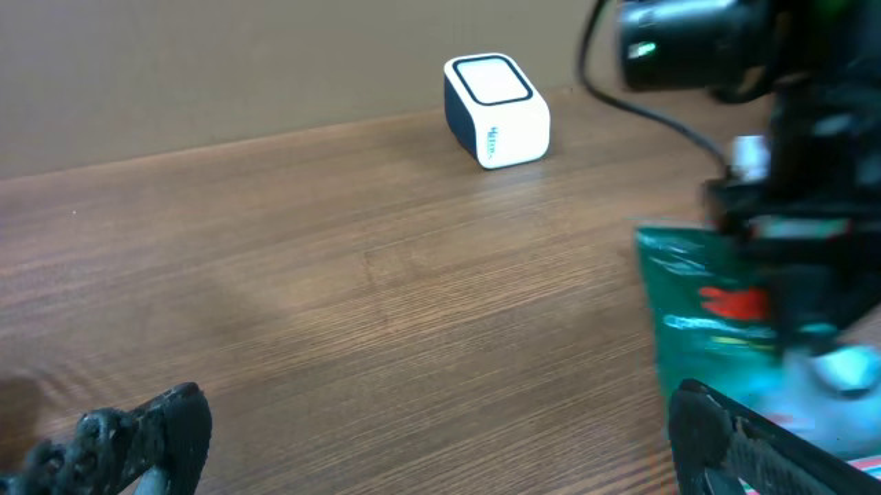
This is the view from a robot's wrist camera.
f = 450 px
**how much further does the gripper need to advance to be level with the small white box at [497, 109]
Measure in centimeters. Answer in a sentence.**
The forward offset of the small white box at [497, 109] from the gripper's fingertips along the gripper's pointing direction is 40.8 cm.

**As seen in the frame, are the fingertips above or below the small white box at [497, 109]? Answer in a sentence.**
In the frame, the fingertips are below the small white box at [497, 109].

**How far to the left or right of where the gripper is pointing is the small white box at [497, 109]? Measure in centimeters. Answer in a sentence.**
The TCP must translate sideways to align with the small white box at [497, 109], by 5.6 cm to the right.

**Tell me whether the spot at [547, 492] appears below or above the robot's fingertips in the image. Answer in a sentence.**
The spot at [547, 492] appears below the robot's fingertips in the image.

